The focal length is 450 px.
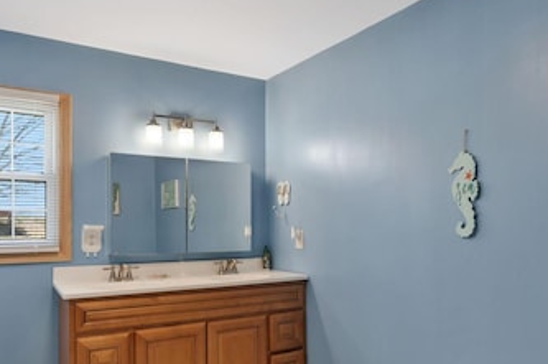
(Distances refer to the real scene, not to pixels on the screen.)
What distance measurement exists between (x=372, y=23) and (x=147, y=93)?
157 cm

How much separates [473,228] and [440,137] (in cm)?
49

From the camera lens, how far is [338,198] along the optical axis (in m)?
2.93

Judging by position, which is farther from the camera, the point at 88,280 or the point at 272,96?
the point at 272,96

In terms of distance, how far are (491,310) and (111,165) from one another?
7.87 feet

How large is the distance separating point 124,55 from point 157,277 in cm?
154

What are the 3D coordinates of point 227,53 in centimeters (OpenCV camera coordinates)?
(-32, -86, 317)

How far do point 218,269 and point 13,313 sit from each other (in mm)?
1385

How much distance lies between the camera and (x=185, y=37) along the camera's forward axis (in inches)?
114

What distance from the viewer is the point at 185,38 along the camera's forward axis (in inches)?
115

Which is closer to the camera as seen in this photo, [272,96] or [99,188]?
[99,188]

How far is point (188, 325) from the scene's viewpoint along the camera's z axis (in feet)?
8.73

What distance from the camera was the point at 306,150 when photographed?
3.26 metres

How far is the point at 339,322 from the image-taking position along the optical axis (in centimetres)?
284

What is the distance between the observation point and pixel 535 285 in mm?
1849

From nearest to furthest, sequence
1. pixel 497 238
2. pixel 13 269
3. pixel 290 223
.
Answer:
pixel 497 238
pixel 13 269
pixel 290 223

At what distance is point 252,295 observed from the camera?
293cm

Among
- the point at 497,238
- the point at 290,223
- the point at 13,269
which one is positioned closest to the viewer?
the point at 497,238

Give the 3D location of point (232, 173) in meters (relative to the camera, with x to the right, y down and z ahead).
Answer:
(-0.32, -0.05, 3.48)

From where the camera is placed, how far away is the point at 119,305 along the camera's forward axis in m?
2.44

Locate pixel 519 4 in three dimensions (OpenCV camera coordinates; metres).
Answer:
(1.04, -0.74, 2.01)

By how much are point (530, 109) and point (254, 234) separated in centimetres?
218

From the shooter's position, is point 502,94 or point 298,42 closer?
point 502,94
